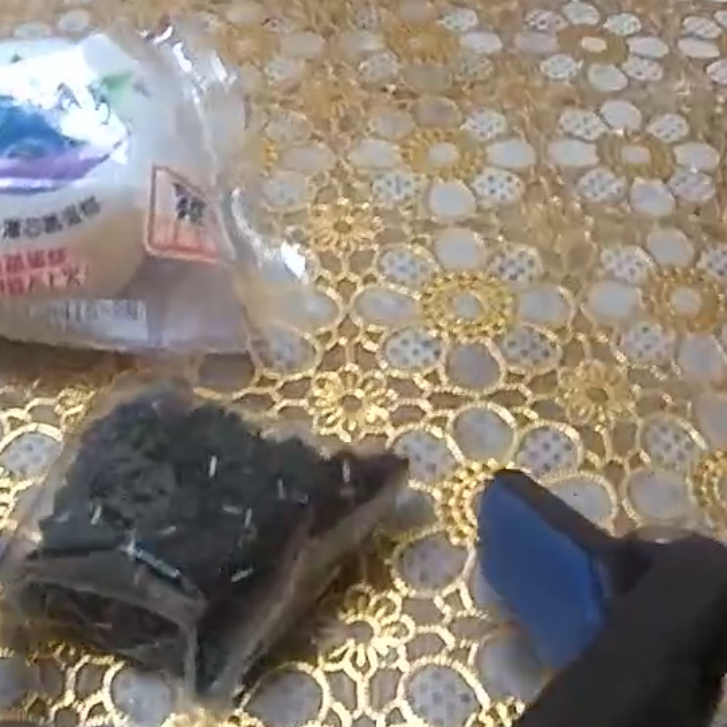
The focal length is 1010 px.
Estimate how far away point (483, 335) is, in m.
0.20
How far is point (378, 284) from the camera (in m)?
0.21
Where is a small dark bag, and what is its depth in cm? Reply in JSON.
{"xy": [196, 546], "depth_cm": 14.3}
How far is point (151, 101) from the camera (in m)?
0.19
